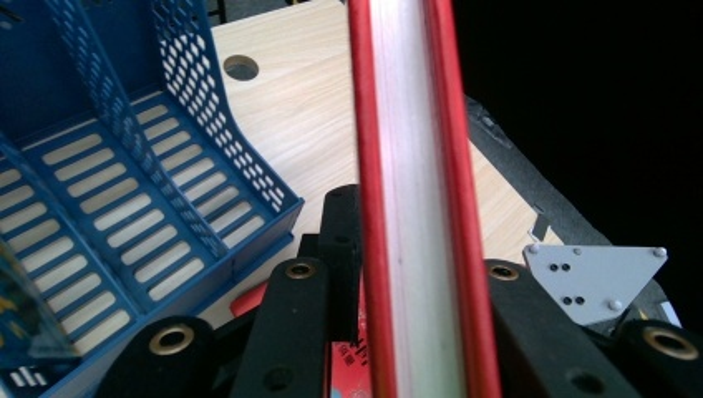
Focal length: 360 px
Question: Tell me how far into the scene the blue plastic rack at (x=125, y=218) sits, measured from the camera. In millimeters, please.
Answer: 381 mm

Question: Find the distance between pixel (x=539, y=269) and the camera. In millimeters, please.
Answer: 217 mm

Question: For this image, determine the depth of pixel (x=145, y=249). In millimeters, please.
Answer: 375 mm

